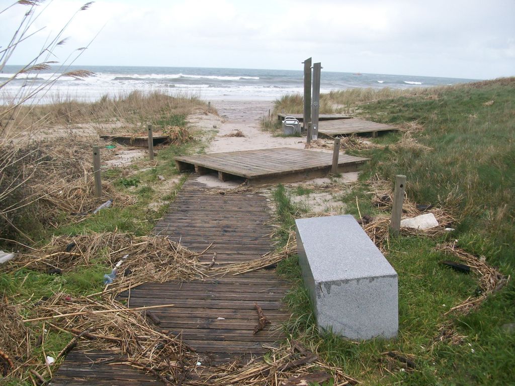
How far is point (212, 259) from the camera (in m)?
4.50
